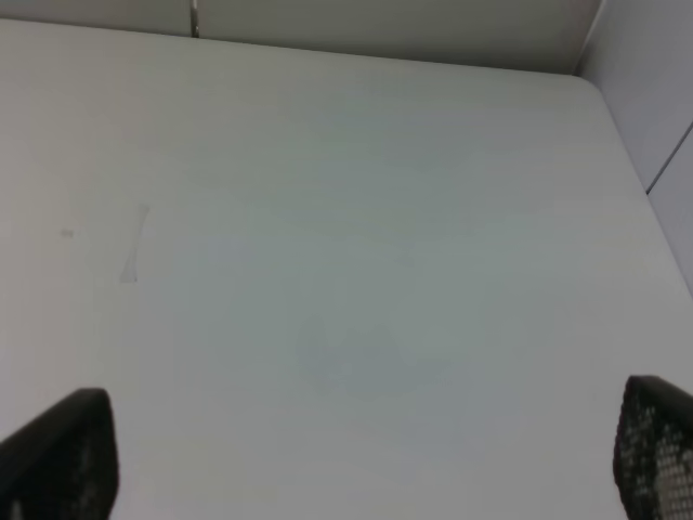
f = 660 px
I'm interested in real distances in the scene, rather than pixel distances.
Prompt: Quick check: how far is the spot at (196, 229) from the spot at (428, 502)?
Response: Around 9.9 in

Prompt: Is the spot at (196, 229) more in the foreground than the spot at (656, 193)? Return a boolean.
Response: True

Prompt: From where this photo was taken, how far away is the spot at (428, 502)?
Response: Around 15.0 in

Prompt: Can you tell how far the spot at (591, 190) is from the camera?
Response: Around 22.8 in

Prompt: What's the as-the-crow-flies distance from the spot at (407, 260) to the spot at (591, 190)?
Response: Around 7.7 in

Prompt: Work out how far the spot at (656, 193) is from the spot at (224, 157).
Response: Around 14.6 in

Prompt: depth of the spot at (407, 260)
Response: Around 19.6 in

